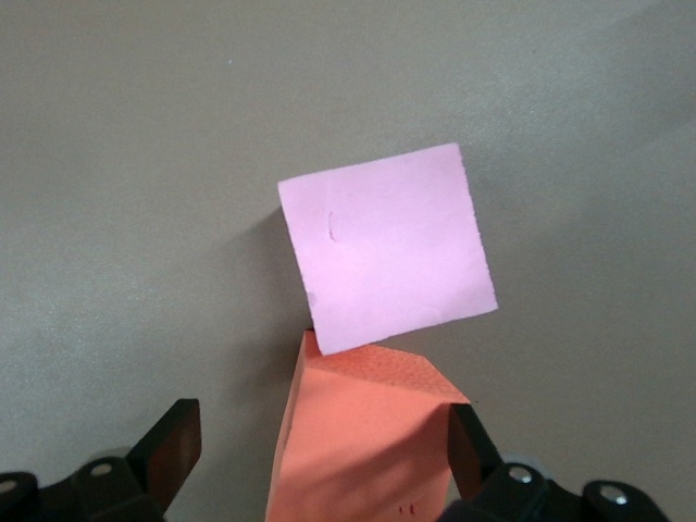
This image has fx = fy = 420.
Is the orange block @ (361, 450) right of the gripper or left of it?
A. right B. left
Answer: A.
